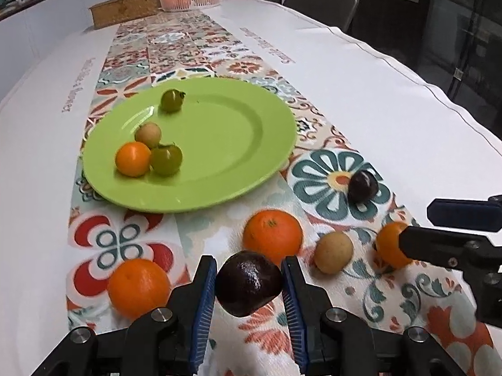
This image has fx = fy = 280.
Q1. To shove the woven box at pixel (124, 10) toward the middle of the image, which side of it do you press on, left or right?
A: right
B: left
A1. B

Q2. Assuming identical actual sizes, which would cover more pixels: the tan fruit at pixel (333, 251) or the dark purple fruit at pixel (248, 284)?
A: the dark purple fruit
B: the tan fruit
A2. A

Q3. If the orange fruit at pixel (133, 158) gets picked up only if it is not closer to the camera than the dark purple fruit at pixel (248, 284), does the orange fruit at pixel (133, 158) get picked up?
A: yes
B: no
A3. A

Q4. Which of the image's two halves, right or left, should you print if you want the tan fruit at pixel (333, 251) in the print?
A: left
B: right
A4. B

